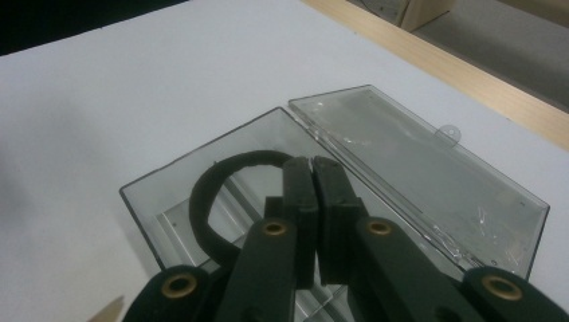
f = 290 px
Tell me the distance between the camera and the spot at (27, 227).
Depth: 20.3 cm.

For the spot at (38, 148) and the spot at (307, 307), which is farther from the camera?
The spot at (38, 148) is the more distant one.

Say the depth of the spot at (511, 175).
That's 24.7 cm.

